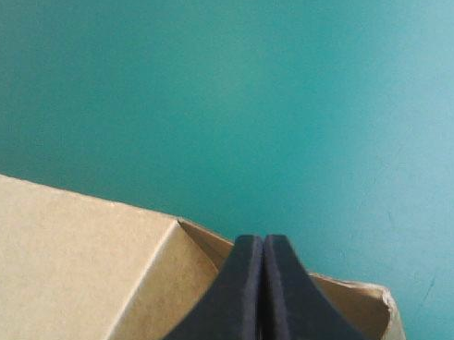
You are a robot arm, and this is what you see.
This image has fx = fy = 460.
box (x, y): column 55, row 271
